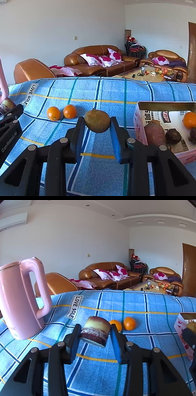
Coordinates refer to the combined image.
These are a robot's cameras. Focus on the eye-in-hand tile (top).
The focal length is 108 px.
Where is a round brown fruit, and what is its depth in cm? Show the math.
Position in the image: (97, 120)
Edge pixels: (94, 132), (100, 110)
Apparent size = sqrt((100 - 94)^2 + (132 - 110)^2) = 23 px
Actual size: about 2.4 cm
Distance = focal length * actual size / apparent size = 108 * 2.4 / 23 = 11.3 cm
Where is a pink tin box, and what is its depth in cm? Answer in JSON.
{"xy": [137, 123], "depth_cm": 19.6}
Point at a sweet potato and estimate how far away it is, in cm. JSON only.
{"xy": [154, 133], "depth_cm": 14.4}
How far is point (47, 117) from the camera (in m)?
0.266
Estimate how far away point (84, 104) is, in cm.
29.4
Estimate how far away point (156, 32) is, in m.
3.074
